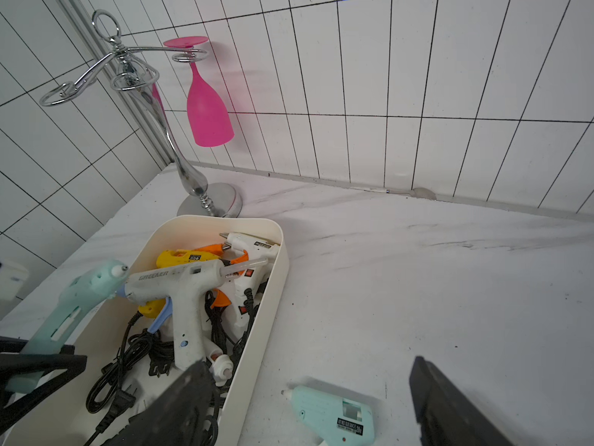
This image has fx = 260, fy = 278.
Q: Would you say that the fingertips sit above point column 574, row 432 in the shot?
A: Yes.
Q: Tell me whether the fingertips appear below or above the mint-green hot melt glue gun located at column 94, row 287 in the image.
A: Below.
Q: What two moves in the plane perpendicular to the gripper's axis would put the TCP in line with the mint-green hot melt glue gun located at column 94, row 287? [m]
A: Left 0.216 metres; down 0.072 metres.
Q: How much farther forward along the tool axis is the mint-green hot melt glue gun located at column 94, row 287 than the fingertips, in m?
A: 0.136 metres.
